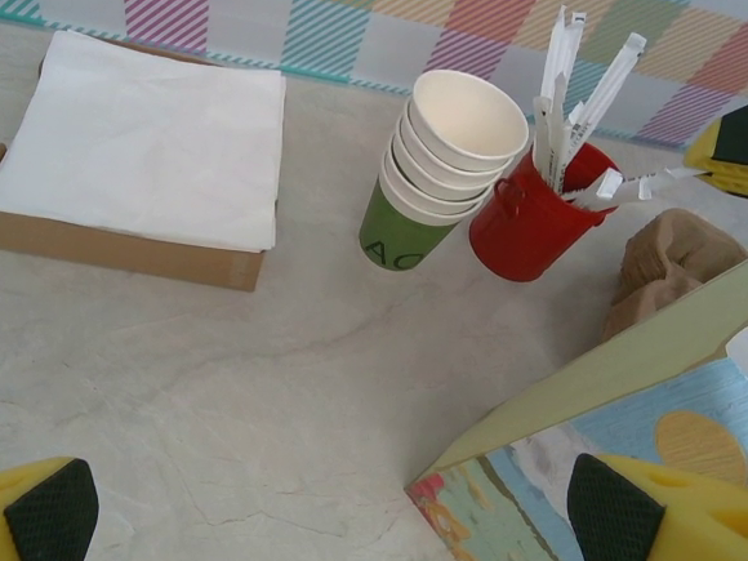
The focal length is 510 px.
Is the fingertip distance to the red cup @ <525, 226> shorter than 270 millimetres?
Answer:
no
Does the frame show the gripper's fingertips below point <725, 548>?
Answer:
no
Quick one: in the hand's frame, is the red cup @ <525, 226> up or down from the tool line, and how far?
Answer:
75 millimetres down
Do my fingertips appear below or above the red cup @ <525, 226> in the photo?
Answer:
below
